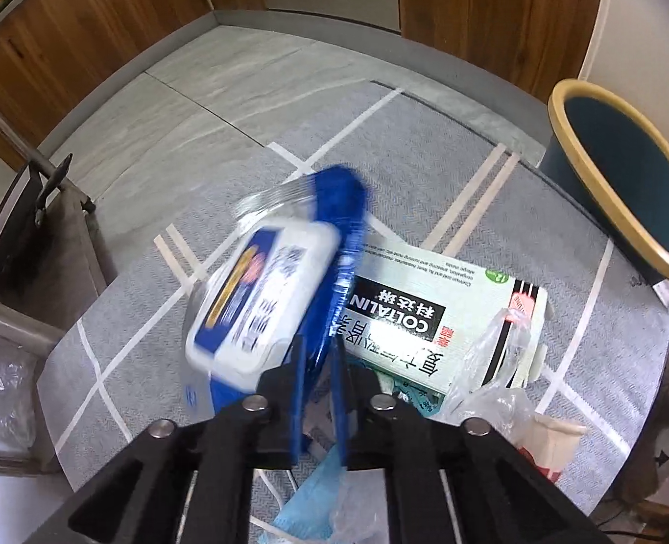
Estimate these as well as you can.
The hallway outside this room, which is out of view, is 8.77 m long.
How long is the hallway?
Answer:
8.77 m
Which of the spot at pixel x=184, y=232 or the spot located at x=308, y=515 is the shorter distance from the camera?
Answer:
The spot located at x=308, y=515
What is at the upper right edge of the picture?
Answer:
It is a dark teal bin with a yellow rim.
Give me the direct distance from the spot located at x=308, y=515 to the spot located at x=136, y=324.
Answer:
7.3 in
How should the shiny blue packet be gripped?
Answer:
Pinch it gently but firmly, since the soft packaging can crumple or slip.
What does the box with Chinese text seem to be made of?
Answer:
Cardboard
